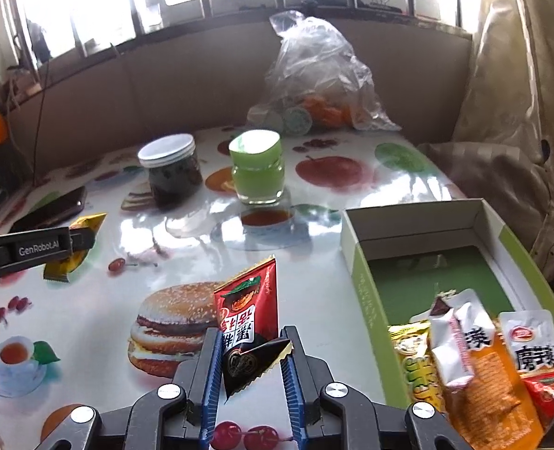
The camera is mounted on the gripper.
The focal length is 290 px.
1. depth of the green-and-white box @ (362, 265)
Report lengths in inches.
About 7.0 in from the camera.
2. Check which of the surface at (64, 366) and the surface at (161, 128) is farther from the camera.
Farther: the surface at (161, 128)
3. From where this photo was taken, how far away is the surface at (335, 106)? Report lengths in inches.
I'd say 16.4 in.
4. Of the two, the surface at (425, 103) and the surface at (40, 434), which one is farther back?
I'd go with the surface at (425, 103).
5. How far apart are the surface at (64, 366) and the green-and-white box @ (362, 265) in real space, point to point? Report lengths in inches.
About 9.3 in.
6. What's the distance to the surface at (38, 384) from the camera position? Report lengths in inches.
Somewhere near 5.6 in.
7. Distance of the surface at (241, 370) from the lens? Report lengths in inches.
It's roughly 3.7 in from the lens.
